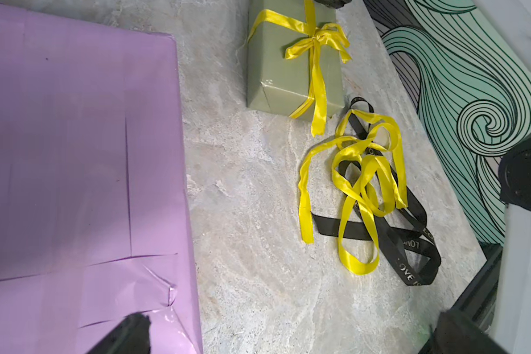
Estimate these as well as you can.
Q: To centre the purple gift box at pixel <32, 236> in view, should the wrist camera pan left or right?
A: left
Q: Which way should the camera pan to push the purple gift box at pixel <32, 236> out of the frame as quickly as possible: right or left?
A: right
